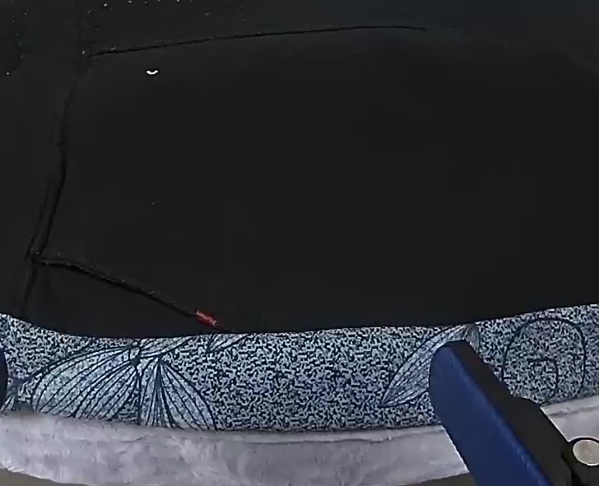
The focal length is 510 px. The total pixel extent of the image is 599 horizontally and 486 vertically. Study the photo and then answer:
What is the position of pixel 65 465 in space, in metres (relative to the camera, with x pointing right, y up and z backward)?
(-0.117, -0.121, -0.228)

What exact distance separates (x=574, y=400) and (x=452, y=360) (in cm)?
17.8

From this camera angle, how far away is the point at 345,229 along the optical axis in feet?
0.767

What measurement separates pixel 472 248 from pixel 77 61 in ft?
0.733

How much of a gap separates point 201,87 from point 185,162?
0.128 feet

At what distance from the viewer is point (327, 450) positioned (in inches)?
9.14

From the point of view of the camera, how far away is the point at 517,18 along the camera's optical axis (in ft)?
0.864

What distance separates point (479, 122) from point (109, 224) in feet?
0.625

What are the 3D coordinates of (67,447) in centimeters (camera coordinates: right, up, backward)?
(-11.2, -10.7, -22.4)

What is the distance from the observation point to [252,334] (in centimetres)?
22.5

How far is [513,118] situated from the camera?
24.5 centimetres

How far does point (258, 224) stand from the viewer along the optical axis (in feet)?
0.760

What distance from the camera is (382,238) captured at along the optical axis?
0.768 feet

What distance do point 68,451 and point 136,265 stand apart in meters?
0.106

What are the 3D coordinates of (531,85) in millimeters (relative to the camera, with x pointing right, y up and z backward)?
(130, 81, -249)

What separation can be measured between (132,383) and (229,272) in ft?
0.225

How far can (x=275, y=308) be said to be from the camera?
0.747 ft

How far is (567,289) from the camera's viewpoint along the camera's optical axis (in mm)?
237
